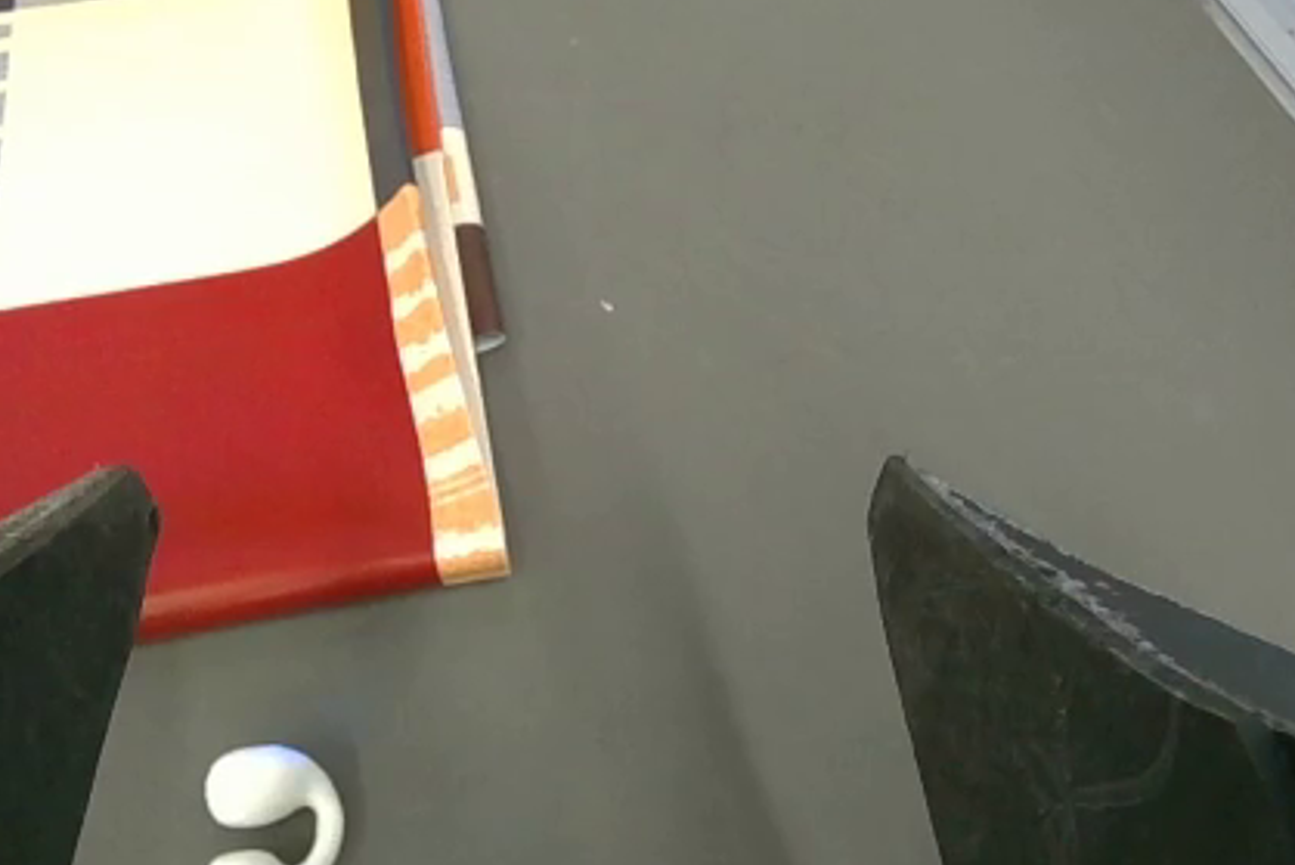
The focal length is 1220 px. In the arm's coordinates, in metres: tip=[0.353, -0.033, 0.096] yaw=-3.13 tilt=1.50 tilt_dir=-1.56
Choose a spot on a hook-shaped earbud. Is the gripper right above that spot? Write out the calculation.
Hook-shaped earbud: pixel (323, 832)
Spot straight below the gripper: (545, 717)
Gap right in the image ≈ -0.037 m
Gap up in the image ≈ -0.021 m
Image right, in the arm's axes = (cos(yaw), sin(yaw)) = (cos(-3.13), sin(-3.13)) = (-1.000, -0.012)
Image up, in the arm's axes = (-sin(yaw), cos(yaw)) = (0.012, -1.000)
Move = gap right * image right + gap up * image up = -0.037 * (-1.000, -0.012) + (-0.021) * (0.012, -1.000) = (0.037, 0.021) m
Goal = tip + move = (0.353, -0.033) + (0.037, 0.021) = (0.390, -0.012) m
Length of the move = sqrt(0.037^2 + 0.021^2) = 0.043 m
Lined up (within 0.02 m)? 0.043 >= 0.02, so no
